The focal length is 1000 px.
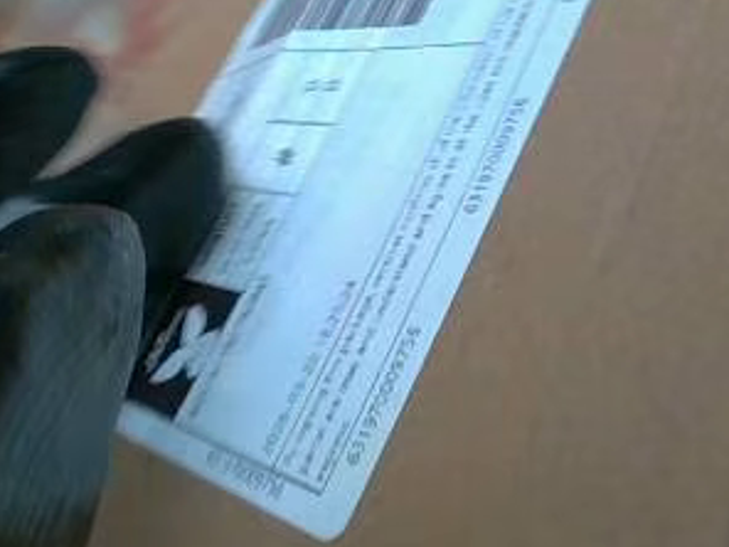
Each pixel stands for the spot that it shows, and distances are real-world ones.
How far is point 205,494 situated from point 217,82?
0.277 ft

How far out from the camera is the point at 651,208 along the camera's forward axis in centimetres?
9.6

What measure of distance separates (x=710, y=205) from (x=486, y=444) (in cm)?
3.1

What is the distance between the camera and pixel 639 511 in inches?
3.24

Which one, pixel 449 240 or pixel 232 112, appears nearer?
pixel 449 240

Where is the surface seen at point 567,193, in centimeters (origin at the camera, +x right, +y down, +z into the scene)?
(2.2, -0.9, 10.6)

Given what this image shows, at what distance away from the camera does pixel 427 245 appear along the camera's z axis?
0.120 metres

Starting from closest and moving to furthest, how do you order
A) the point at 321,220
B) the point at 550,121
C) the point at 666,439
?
the point at 666,439 → the point at 550,121 → the point at 321,220

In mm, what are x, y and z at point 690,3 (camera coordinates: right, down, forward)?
(36, -30, 107)

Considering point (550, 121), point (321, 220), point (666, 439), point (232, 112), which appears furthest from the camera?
point (232, 112)

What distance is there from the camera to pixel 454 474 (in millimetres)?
100

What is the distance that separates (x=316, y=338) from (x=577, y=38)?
4.9 centimetres

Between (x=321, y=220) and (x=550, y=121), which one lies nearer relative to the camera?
(x=550, y=121)

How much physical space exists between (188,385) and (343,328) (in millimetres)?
27

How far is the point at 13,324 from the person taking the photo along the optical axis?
7.5 centimetres

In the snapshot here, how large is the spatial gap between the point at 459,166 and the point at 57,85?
0.252 feet

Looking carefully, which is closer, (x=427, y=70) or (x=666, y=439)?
(x=666, y=439)

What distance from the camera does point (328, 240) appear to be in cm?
13.4

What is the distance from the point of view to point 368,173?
13.5cm

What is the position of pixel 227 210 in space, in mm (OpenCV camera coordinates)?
(-21, -10, 159)

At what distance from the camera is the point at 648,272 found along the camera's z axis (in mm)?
93

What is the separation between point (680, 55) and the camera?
10.4 centimetres

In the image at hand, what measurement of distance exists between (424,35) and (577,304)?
58mm
